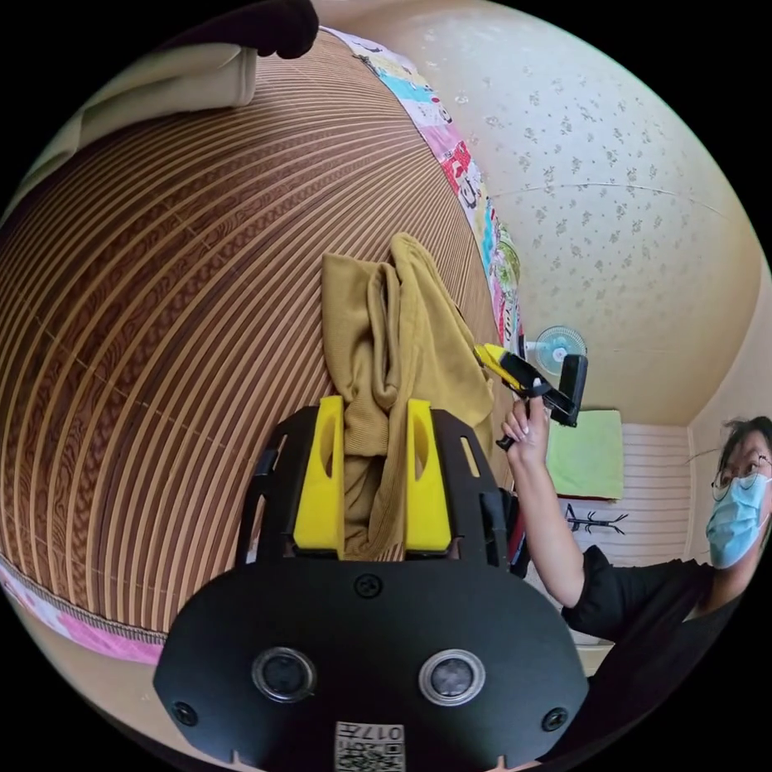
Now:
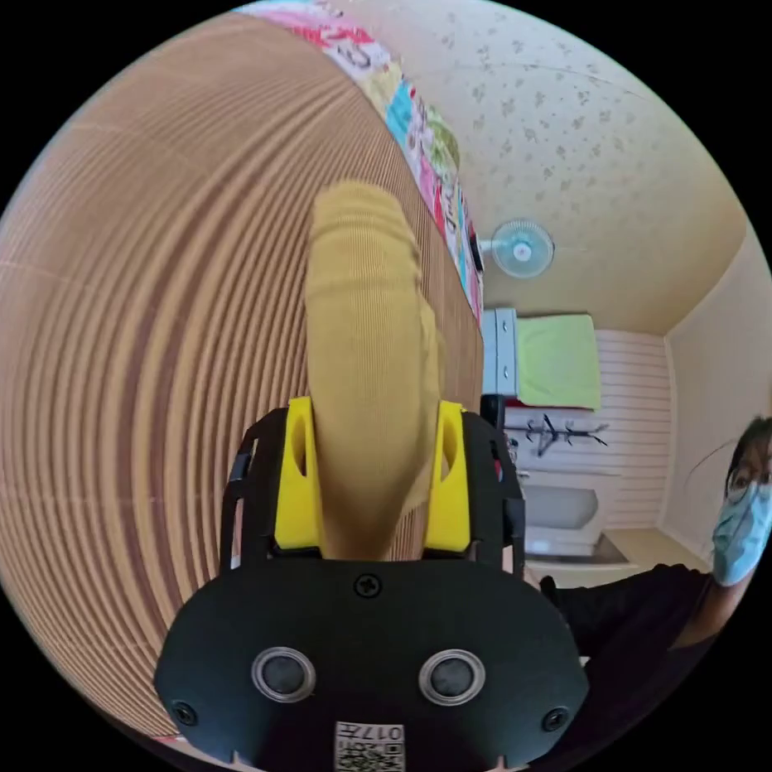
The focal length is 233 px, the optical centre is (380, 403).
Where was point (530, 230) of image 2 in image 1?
[568, 335]
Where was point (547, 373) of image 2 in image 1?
[574, 464]
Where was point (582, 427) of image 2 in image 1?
[603, 517]
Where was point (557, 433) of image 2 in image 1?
[578, 522]
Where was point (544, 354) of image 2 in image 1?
[573, 447]
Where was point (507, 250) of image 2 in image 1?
[548, 352]
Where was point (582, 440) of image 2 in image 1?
[602, 529]
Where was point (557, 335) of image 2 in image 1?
[587, 428]
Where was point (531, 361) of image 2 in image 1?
[560, 452]
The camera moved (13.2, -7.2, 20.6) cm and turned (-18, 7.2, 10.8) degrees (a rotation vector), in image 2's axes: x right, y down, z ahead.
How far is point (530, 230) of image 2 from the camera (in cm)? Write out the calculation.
Match in image 1: (568, 335)
Lens distortion: too large to triangulate
Depth by eye: about 88.3 cm
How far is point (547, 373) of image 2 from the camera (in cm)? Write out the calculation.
Match in image 1: (574, 464)
Lens distortion: too large to triangulate
Depth by eye: about 190.7 cm
